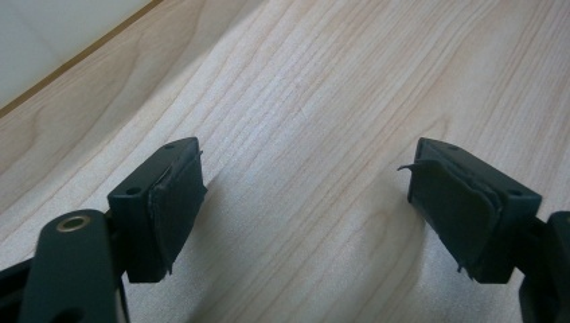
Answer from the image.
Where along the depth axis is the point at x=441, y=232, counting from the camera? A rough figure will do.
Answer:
About 7 centimetres from the camera.
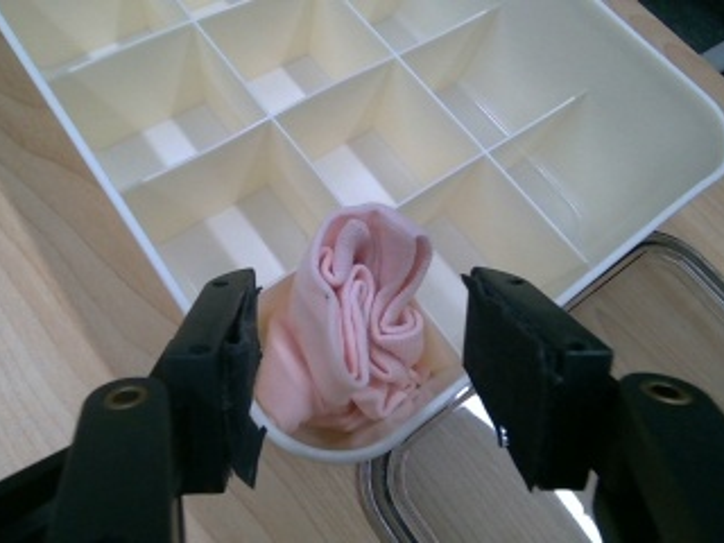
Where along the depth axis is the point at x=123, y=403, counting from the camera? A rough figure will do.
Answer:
About 6 centimetres from the camera.
